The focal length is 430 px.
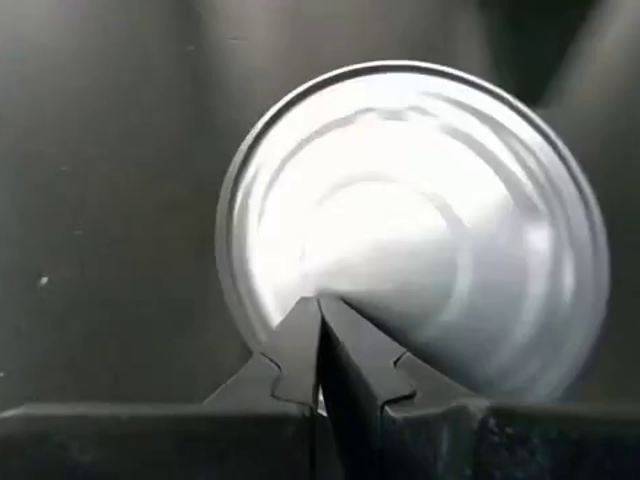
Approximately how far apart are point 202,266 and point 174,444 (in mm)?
104

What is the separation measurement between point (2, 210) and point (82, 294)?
4.3 centimetres

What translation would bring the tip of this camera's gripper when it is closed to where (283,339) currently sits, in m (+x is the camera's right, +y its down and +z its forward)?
(-0.007, -0.002, -0.030)

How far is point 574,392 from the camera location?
0.135 m

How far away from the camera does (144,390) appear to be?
12.0 centimetres

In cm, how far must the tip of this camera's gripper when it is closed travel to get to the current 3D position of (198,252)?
5.0

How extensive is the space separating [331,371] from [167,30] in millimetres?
153

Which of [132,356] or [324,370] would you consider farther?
[132,356]

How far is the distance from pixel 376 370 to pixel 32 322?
0.110m

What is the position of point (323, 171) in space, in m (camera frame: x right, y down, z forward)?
(0.001, -0.021, 0.134)

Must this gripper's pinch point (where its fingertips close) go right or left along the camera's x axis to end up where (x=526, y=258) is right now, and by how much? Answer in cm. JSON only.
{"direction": "right", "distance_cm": 6.1}

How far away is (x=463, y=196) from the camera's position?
13.4 cm

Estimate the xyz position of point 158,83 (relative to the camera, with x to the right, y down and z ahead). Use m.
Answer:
(-0.062, -0.059, 0.159)

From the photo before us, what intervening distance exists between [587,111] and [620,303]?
7.6 centimetres

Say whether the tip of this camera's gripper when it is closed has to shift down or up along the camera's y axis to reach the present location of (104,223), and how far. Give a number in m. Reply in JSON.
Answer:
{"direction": "up", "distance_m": 0.026}

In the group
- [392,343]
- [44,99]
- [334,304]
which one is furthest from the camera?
[44,99]

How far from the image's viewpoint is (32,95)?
152mm

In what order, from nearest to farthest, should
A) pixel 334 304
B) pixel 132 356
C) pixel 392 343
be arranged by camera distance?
pixel 392 343, pixel 334 304, pixel 132 356

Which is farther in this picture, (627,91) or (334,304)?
(627,91)

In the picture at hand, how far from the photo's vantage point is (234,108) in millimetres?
156

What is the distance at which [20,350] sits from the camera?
12.0 centimetres

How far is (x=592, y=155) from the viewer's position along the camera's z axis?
0.167 meters

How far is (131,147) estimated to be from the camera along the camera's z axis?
0.486 ft

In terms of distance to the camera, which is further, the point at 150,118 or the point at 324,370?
the point at 150,118

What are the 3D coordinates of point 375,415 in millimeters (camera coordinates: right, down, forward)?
(8, 26, 63)

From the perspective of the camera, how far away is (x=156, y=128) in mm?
152

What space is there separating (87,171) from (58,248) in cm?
2.9
